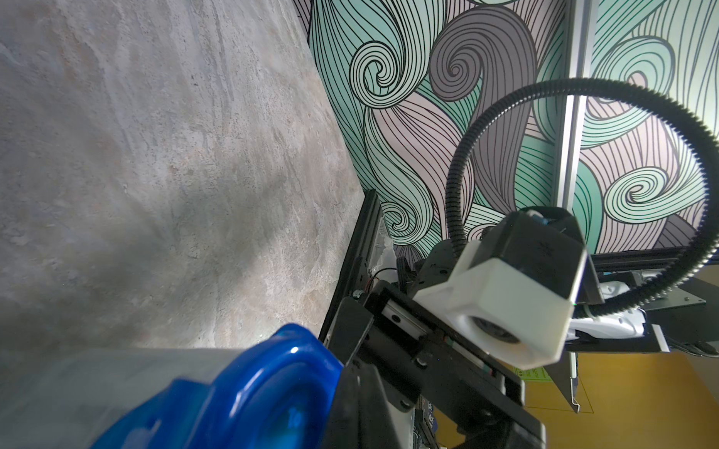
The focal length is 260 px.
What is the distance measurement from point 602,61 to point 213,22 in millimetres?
594

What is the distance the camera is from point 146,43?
188 mm

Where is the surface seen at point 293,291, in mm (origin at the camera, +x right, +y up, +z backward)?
(-78, -75, -304)

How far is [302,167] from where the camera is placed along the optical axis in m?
0.359

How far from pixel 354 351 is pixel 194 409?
91 millimetres

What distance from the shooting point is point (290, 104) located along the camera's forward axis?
13.89 inches

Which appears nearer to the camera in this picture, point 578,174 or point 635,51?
point 635,51

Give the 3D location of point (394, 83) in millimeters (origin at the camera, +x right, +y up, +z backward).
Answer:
(69, 263, -521)

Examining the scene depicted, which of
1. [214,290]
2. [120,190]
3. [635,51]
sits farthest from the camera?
[635,51]

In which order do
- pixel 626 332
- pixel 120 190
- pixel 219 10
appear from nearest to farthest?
pixel 120 190 → pixel 219 10 → pixel 626 332

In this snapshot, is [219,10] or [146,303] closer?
[146,303]

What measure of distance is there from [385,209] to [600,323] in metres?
0.456

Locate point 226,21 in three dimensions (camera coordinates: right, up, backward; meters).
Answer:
(-0.137, 0.194, -0.265)

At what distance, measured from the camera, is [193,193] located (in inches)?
8.02

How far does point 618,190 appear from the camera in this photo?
0.558 meters

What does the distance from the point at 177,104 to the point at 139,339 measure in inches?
6.38

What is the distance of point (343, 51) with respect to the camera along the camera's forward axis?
50.4cm

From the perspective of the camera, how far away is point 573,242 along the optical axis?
102 mm

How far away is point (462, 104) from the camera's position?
0.524 metres

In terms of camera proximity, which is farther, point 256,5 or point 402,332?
point 256,5

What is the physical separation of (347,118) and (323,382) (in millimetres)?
548

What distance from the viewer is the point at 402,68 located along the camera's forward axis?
1.657 ft

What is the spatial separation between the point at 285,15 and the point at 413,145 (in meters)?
0.330
